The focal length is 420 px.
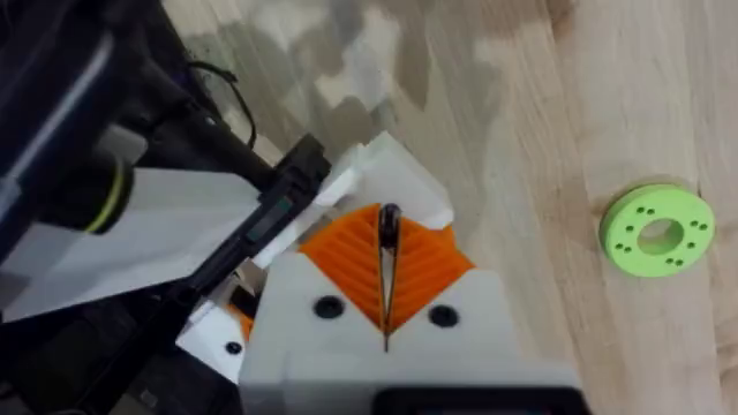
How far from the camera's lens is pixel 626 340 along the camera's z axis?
0.445m

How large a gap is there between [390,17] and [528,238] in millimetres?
237

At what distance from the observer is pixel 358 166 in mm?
195

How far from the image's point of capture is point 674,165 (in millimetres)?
365

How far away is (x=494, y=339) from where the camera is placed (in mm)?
123

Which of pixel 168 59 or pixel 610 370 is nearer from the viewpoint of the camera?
pixel 168 59

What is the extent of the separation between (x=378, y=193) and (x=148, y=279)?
10.7cm

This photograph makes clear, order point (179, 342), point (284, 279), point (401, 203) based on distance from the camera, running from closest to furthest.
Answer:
point (284, 279), point (401, 203), point (179, 342)

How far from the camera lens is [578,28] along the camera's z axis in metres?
0.328

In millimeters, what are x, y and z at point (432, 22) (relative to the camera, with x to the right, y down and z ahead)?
(47, -143, 336)

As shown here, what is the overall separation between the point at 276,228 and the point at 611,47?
0.986 ft

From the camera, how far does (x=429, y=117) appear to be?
1.203ft

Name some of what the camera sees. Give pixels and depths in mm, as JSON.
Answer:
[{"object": "lime-green disc", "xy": [657, 232], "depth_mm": 390}]

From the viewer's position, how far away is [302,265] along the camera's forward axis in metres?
0.163

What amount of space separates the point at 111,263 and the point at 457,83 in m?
0.289

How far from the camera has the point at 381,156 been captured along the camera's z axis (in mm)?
198

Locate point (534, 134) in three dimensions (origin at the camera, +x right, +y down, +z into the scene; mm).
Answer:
(139, -58, 365)

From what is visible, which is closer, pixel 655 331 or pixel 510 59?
pixel 510 59
